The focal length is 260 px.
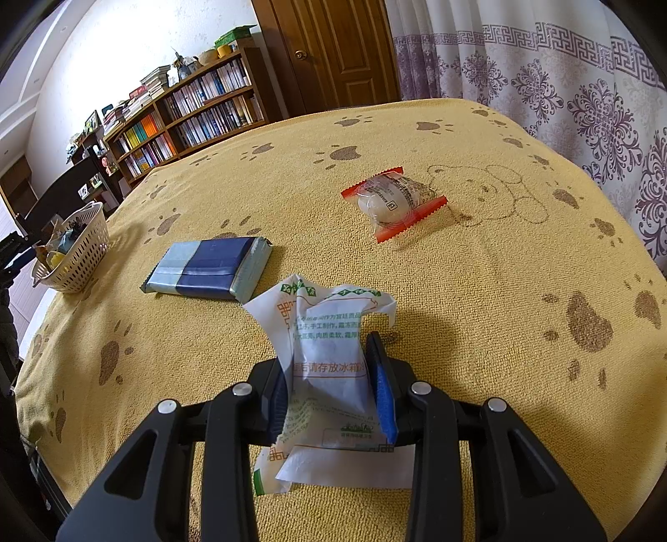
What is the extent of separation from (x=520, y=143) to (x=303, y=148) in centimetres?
30.3

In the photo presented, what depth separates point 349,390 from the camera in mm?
89

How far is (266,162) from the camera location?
1.062 feet

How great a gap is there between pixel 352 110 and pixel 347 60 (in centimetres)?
126.6

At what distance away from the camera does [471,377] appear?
0.102 metres

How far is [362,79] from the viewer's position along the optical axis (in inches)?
49.46

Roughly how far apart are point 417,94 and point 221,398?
4.695ft

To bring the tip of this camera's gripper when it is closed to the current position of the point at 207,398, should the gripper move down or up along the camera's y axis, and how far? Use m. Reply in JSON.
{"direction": "down", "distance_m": 0.035}

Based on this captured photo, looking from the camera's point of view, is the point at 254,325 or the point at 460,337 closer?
the point at 460,337

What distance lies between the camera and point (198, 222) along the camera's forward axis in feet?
0.854

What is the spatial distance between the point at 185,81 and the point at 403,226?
6.134 ft

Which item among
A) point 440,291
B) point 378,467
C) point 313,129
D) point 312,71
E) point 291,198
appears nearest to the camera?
point 378,467

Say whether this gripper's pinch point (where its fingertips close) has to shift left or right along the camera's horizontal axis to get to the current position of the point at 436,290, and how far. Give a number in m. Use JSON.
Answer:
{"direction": "right", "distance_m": 0.059}

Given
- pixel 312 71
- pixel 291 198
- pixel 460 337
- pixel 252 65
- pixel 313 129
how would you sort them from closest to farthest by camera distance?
pixel 460 337, pixel 291 198, pixel 313 129, pixel 252 65, pixel 312 71

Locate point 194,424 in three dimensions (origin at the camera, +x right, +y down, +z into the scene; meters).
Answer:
(-0.043, 0.046, 0.061)

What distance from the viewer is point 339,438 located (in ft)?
0.272

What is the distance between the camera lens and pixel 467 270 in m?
0.142

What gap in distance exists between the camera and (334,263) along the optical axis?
171mm

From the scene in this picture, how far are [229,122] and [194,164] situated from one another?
135.5 centimetres

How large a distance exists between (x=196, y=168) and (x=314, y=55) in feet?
4.616

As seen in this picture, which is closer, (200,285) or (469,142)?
(200,285)

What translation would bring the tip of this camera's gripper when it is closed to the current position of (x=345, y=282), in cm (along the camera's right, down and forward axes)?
(0.7, -3.2, 2.9)

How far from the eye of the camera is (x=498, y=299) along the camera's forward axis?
4.89 inches

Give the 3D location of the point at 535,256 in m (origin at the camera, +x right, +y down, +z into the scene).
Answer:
(0.138, -0.013, 0.134)

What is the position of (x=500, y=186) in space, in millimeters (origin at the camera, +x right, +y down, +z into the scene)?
(154, -81, 187)

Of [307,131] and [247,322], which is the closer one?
[247,322]

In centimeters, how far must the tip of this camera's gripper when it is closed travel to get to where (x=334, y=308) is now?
3.5
